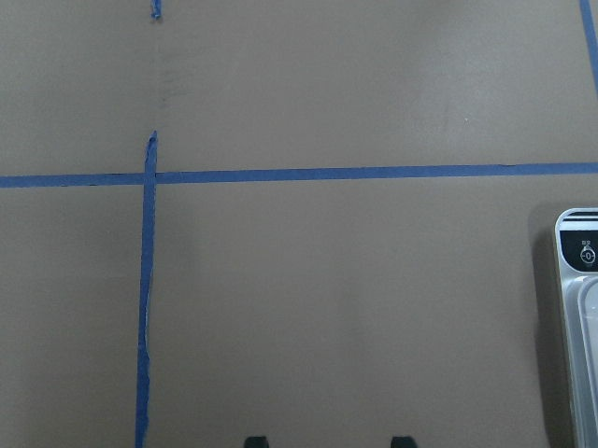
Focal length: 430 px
Give the depth of the spot at pixel x=540, y=231 relative to the camera. Give it in mm. Answer: 364
How much is the distance from the spot at pixel x=177, y=358 to the spot at pixel x=338, y=190 (mm)? Answer: 188
The spot at pixel x=583, y=152 — depth (mm)? Answer: 378
Estimate depth: the spot at pixel x=338, y=190. Give it in mm. Answer: 368
